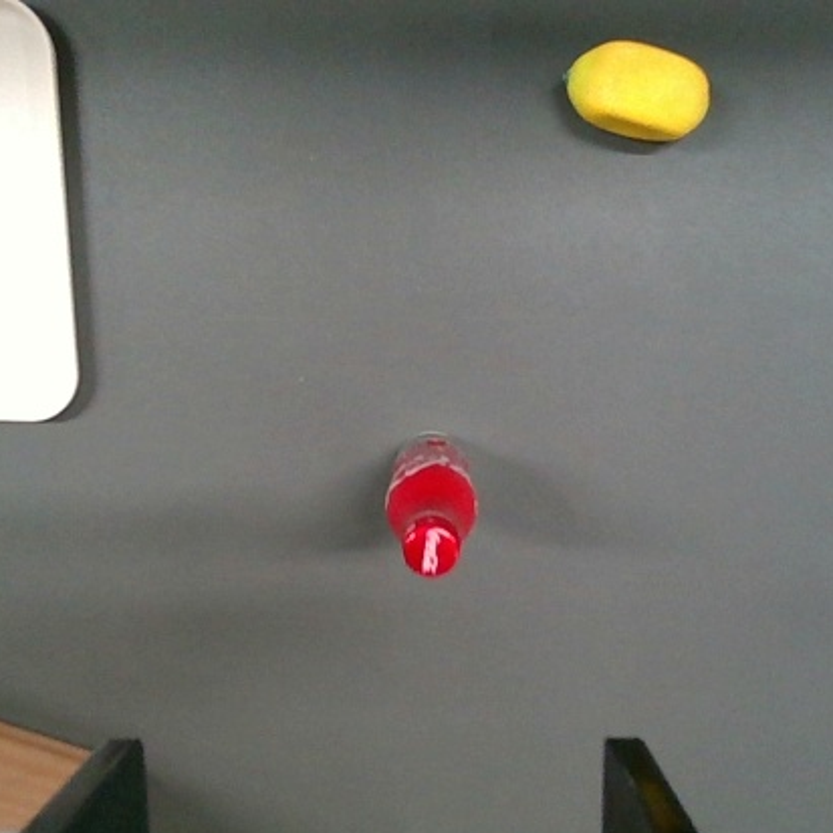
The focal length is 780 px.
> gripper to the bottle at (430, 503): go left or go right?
That's right.
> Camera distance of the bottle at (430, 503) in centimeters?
Around 41 centimeters.
